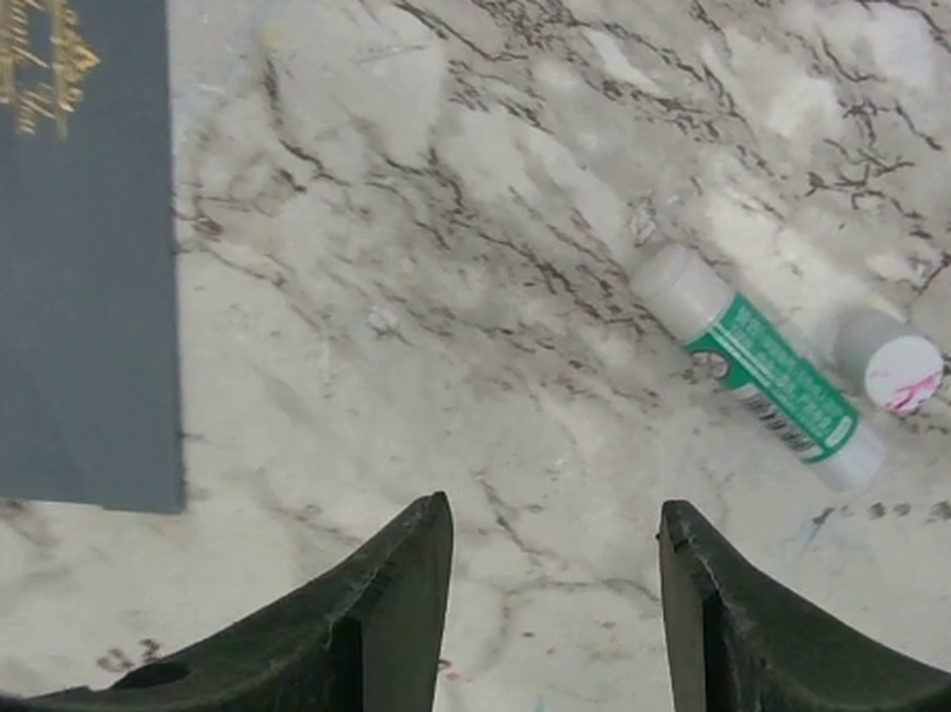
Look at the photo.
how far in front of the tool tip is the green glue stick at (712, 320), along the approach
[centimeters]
5.8 centimeters.
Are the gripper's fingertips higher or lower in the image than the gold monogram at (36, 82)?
Lower.
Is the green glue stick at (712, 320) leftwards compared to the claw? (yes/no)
No.
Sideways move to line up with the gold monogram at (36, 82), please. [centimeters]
11.4 centimeters left.
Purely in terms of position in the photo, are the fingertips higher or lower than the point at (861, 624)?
Higher.
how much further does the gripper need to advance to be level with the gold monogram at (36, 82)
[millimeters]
89 millimeters.
